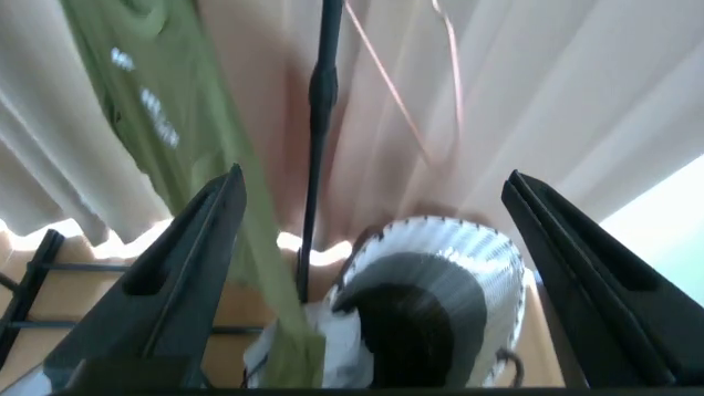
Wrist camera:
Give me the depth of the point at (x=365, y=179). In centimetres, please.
83.4 centimetres.
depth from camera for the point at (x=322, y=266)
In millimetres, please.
1045 millimetres.
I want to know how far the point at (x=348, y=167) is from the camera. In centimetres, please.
78.2 centimetres.
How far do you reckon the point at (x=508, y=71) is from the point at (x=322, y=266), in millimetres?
691 millimetres.
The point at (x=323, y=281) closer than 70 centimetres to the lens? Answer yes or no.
No.
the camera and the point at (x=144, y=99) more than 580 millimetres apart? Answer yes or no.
No.
